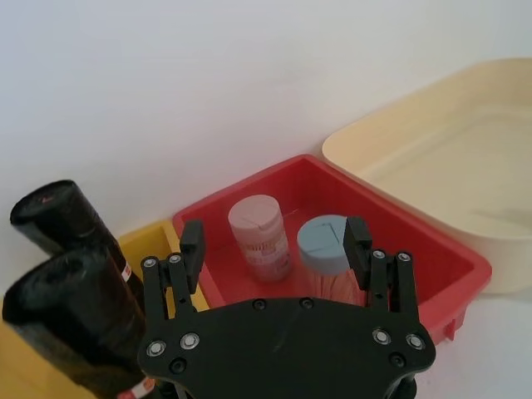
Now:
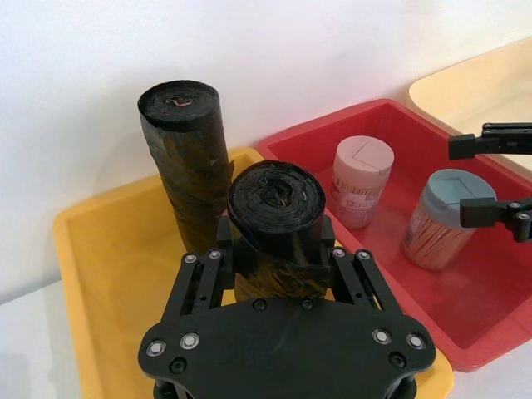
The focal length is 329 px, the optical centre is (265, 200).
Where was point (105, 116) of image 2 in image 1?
hidden
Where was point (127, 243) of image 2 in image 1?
hidden
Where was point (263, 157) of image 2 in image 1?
[177, 227]
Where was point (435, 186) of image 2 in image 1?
[302, 235]
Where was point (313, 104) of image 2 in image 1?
[223, 173]
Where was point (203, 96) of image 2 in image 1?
[64, 191]
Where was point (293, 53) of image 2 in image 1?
[181, 137]
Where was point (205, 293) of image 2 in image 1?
on the gripper
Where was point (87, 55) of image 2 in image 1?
out of view
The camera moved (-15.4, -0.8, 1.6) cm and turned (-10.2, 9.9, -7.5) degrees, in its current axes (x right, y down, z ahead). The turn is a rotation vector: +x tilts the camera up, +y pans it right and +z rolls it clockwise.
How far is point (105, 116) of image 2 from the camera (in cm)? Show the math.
In image 1: hidden, so can't triangulate
Depth by eye ≈ 23.4 cm
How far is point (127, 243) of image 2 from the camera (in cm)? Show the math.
In image 1: hidden, so can't triangulate
Depth by eye ≈ 30.8 cm
